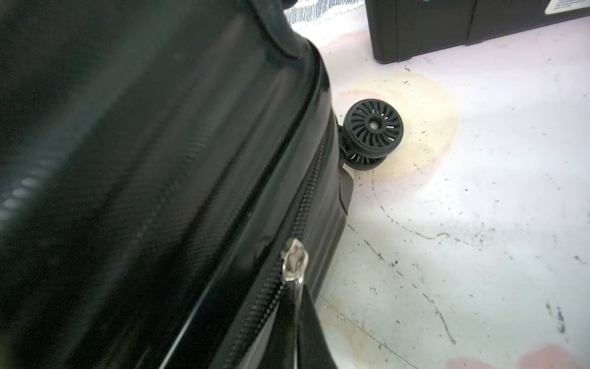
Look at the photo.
Checking the spot at pixel column 389, row 127 against the spot at pixel column 100, row 16, the farther from the camera turns out to be the spot at pixel column 389, row 127.
Checking the spot at pixel column 289, row 159 against the spot at pixel column 449, row 236, the farther from the camera turns out to be the spot at pixel column 449, row 236.
Checking the spot at pixel column 226, row 166 against the spot at pixel column 475, row 240, the farther from the camera turns out to be the spot at pixel column 475, row 240.
In this image, the depth of the spot at pixel column 294, row 151 is roughly three inches.
Measured point to point, the spot at pixel column 475, row 240 and the spot at pixel column 289, row 159 are six inches apart.
